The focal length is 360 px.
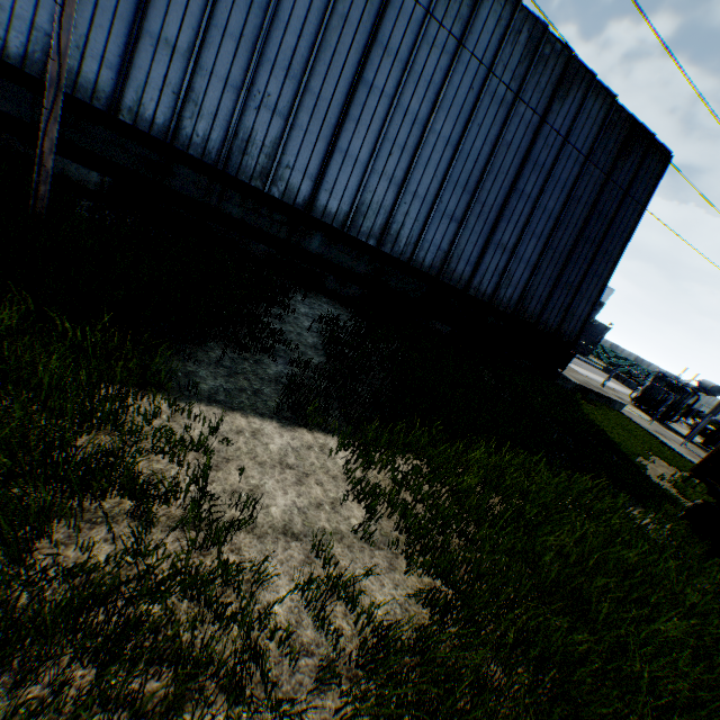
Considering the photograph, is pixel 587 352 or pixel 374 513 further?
pixel 587 352

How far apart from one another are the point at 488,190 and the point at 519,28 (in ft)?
17.6

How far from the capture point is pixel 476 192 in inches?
550

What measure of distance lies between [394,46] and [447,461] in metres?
13.2

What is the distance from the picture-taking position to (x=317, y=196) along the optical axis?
1223cm

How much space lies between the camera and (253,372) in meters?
6.12

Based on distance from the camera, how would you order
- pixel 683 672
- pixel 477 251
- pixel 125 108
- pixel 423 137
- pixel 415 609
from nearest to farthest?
pixel 415 609 → pixel 683 672 → pixel 125 108 → pixel 423 137 → pixel 477 251

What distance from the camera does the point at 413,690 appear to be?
8.91ft

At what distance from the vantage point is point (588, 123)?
584 inches

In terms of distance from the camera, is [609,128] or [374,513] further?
[609,128]

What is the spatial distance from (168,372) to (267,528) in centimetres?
241

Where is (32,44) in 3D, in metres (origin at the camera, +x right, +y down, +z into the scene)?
(-8.25, -7.94, 9.05)

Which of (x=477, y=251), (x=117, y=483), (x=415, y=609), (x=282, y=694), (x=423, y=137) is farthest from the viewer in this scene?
(x=477, y=251)

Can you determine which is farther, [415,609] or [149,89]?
[149,89]

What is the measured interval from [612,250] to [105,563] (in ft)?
69.5

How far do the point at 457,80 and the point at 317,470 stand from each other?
1434 cm

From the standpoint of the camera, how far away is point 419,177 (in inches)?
518

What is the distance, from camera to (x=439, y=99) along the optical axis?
41.1 feet

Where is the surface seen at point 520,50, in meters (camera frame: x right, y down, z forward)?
(5.82, -11.26, 13.08)

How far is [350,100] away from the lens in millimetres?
11633

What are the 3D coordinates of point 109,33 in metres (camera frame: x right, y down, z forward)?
(-6.57, -8.58, 9.45)

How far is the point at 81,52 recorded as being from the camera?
30.8ft

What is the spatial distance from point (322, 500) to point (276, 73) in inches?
489
